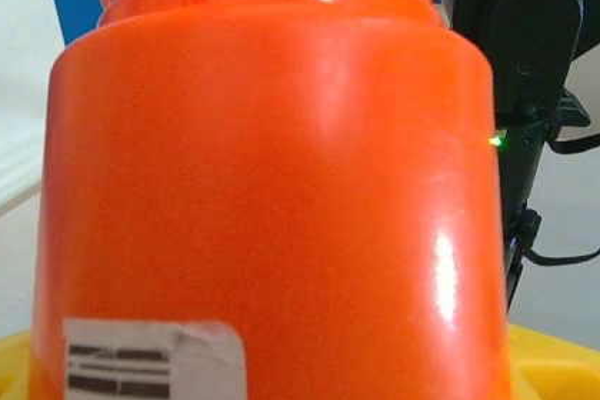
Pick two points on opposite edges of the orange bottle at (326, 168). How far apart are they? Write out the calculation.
Physical size ≈ 5.1 cm
Edges: (45, 168), (496, 168)
Size in pixels = 496 - 45 = 451 px
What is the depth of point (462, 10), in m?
0.223
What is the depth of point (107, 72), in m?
0.057
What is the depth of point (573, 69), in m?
0.644
